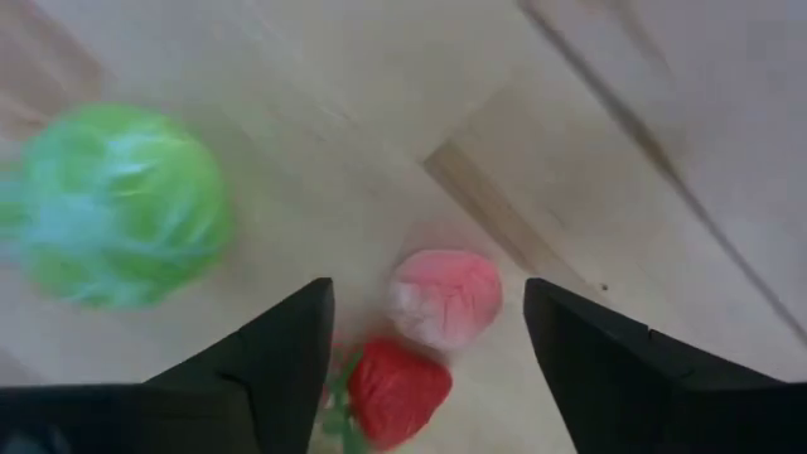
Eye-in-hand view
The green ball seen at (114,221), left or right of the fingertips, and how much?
Left: 7.3 cm

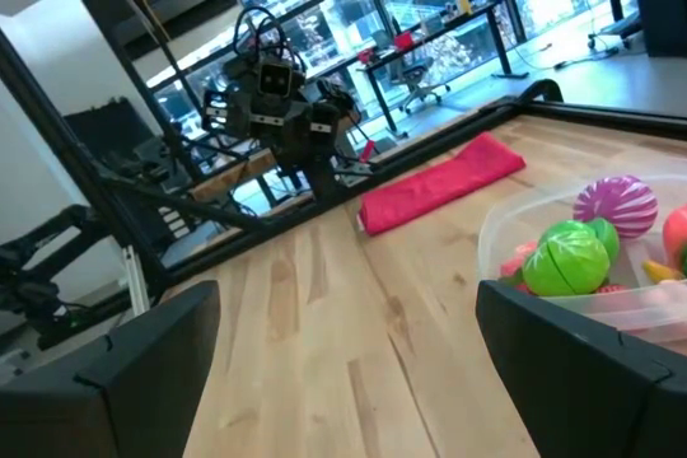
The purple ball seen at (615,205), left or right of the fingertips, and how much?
Right: 21.5 cm

